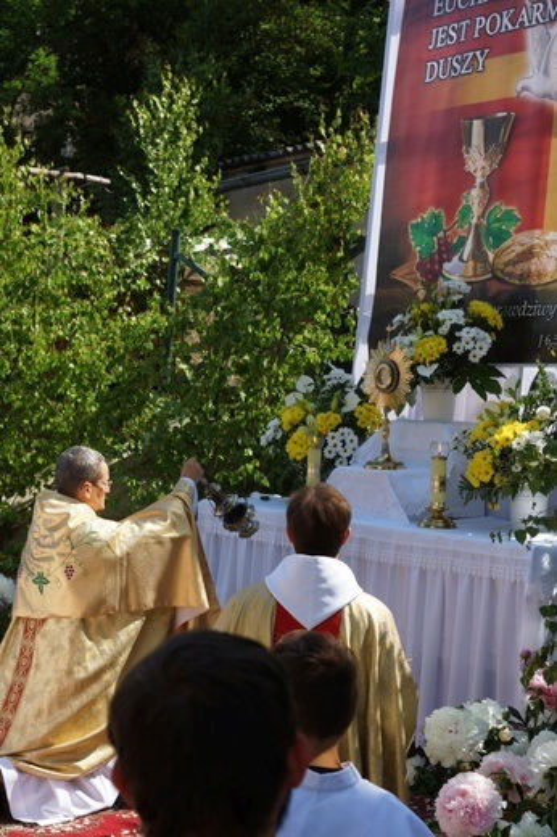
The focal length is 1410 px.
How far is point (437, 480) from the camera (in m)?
5.965
